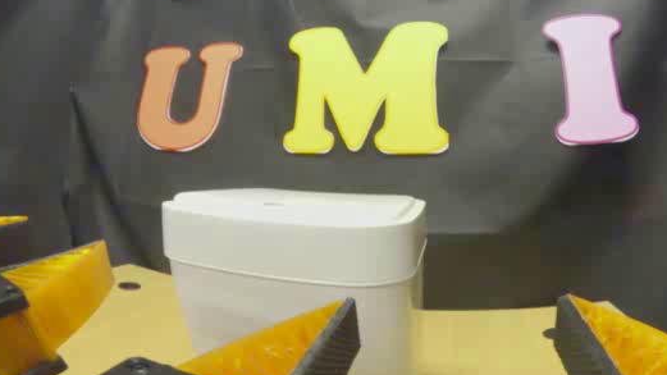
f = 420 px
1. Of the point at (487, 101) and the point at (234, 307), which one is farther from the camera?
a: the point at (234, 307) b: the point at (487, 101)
b
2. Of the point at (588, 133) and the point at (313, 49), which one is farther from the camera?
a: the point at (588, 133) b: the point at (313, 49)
b
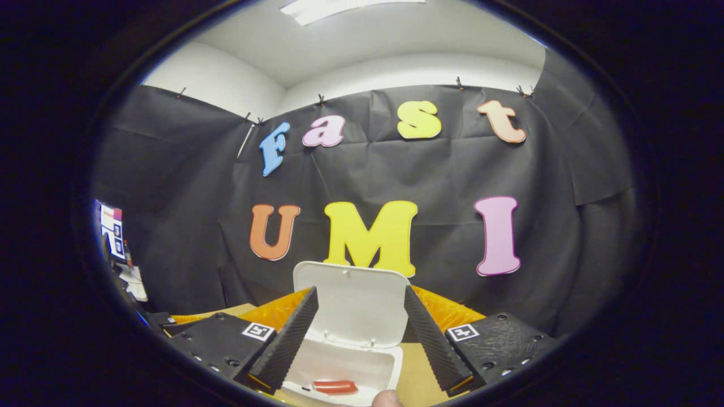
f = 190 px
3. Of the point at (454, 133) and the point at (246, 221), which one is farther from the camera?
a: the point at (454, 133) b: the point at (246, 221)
b
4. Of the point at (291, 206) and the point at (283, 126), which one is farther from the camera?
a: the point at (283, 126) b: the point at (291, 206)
a
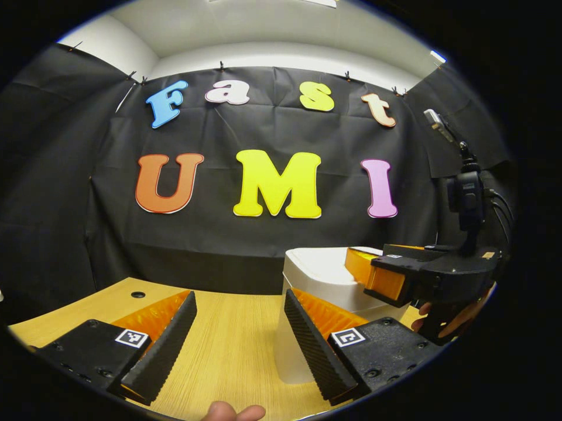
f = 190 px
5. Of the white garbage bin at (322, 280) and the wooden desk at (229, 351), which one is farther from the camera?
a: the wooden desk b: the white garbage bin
a
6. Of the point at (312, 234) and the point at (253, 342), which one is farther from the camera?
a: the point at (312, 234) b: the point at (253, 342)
a
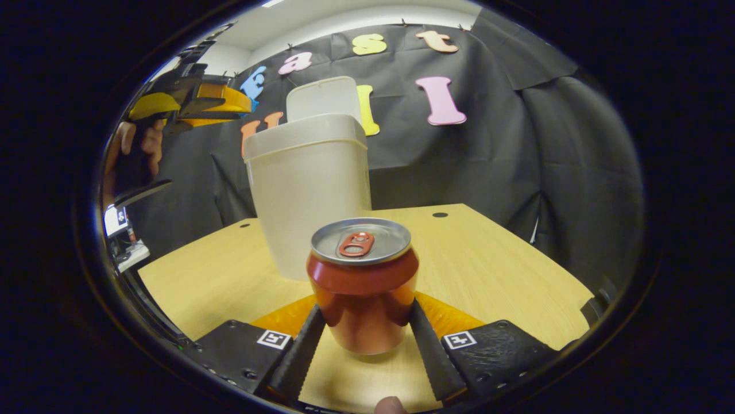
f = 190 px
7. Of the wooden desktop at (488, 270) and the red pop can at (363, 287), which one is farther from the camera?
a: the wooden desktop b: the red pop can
a
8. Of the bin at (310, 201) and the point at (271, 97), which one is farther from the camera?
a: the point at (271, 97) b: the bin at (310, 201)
a
